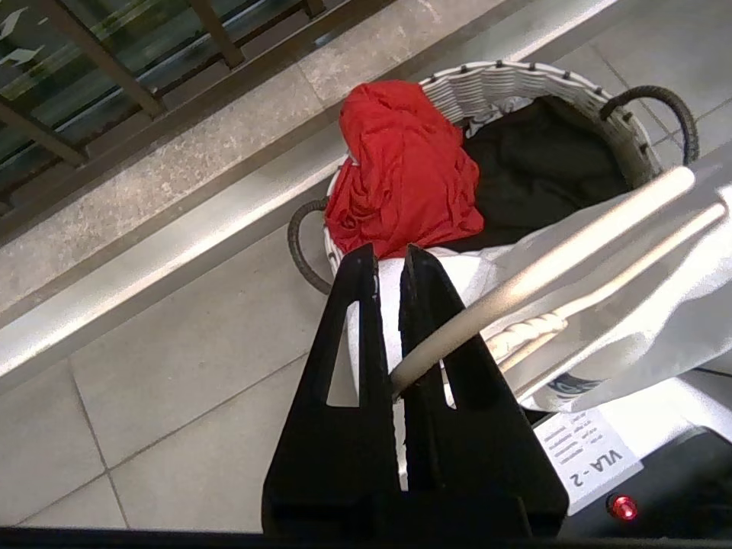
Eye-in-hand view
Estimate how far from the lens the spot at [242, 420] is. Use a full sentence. The spot at [242, 420] has a depth from the camera of 88.2 cm.
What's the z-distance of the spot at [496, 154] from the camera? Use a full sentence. The scene depth at the spot at [496, 154] is 60.2 cm.
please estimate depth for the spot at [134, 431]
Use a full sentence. The z-distance from the camera to the spot at [134, 431] is 90.2 cm.
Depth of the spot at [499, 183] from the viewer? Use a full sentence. The camera sees the spot at [499, 183] at a depth of 59.5 cm.
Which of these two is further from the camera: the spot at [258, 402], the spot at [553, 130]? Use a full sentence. Checking the spot at [258, 402] against the spot at [553, 130], the farther from the camera turns out to be the spot at [258, 402].
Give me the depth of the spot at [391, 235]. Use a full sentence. Relative to the camera, the spot at [391, 235] sits at a depth of 57.7 cm.
